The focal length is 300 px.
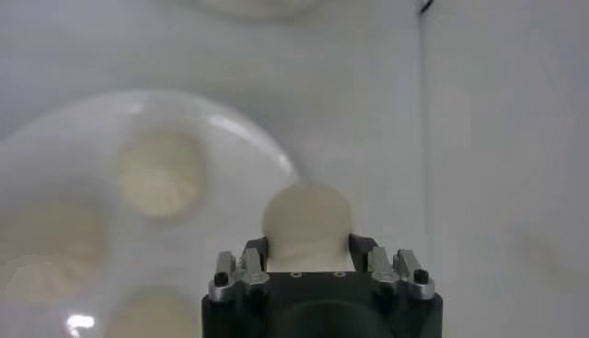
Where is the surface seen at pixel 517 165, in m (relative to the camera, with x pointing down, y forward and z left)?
(-0.010, 0.350, -0.257)

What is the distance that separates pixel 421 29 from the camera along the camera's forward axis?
0.474 m

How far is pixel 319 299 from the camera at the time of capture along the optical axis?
5.67 inches

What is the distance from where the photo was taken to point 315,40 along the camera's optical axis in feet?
1.291

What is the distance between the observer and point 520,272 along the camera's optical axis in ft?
1.116

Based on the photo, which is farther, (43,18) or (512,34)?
(512,34)

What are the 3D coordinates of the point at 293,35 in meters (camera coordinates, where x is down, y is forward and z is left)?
(-0.176, 0.381, 0.005)

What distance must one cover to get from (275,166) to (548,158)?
0.970 feet

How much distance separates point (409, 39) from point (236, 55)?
0.275 metres

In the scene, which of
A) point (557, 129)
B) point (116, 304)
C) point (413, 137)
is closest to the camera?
point (116, 304)

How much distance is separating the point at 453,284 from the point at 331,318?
356mm

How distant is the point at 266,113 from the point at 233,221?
13.1cm

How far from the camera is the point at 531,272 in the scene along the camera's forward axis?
13.01 inches

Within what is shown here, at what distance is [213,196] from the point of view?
317 millimetres

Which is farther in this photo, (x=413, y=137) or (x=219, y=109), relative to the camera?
(x=413, y=137)

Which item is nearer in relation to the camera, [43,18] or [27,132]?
[27,132]

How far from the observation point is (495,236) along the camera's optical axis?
0.366 meters

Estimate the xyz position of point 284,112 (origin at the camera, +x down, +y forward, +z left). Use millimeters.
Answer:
(-75, 366, 14)

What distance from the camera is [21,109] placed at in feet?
0.866

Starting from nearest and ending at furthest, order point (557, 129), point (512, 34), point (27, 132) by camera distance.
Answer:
point (27, 132) → point (557, 129) → point (512, 34)

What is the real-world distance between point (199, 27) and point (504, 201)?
408mm

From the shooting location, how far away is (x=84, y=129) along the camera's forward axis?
0.870 ft

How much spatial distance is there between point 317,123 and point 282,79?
0.226 feet
